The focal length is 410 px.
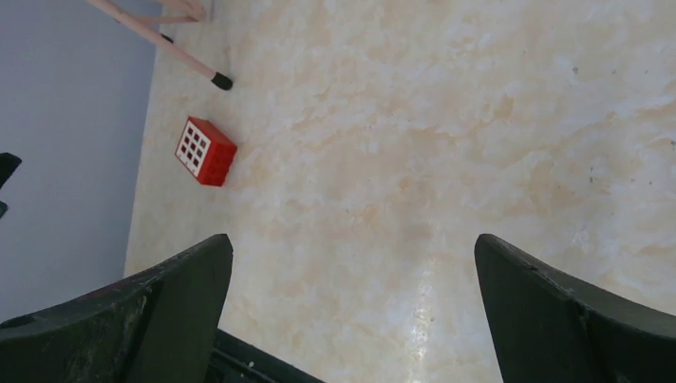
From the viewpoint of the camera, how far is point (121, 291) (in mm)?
93

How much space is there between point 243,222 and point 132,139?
1.362ft

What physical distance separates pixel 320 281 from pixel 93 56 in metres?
0.63

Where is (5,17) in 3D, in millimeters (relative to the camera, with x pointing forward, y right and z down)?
(671, -523, -274)

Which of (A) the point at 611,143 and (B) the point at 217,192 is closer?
(A) the point at 611,143

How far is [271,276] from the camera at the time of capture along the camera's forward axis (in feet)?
1.63

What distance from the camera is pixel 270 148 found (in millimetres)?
525

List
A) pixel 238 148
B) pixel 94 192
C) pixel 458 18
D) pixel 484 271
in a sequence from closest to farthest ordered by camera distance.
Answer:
pixel 484 271
pixel 458 18
pixel 238 148
pixel 94 192

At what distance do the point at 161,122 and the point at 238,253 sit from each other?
328mm

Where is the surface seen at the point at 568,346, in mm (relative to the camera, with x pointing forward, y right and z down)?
(81, 47, 32)

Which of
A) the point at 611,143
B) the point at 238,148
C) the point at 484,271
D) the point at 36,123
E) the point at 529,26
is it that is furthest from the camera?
the point at 36,123

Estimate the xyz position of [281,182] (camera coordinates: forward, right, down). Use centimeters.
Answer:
(50.3, -6.7, -1.0)

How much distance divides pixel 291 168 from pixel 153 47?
528 mm

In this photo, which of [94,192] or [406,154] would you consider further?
[94,192]

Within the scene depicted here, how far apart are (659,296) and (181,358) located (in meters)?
0.28

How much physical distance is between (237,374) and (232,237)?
17.2cm

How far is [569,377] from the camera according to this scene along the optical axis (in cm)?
8.1

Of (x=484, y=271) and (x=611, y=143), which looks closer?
(x=484, y=271)

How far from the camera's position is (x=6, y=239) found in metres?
0.69

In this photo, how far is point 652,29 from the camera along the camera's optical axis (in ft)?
0.86

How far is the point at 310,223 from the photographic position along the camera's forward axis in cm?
46.3

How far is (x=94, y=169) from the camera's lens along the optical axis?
77.6cm

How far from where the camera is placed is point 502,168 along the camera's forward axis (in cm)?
32.3
